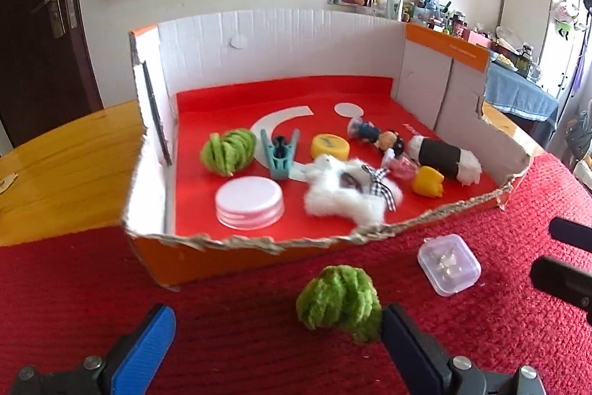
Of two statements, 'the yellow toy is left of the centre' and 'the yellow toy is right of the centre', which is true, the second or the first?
the second
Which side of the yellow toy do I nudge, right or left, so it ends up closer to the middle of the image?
right
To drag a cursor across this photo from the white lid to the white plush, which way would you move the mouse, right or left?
right
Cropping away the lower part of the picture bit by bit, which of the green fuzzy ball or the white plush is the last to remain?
the white plush
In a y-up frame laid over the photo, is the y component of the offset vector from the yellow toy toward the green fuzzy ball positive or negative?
negative
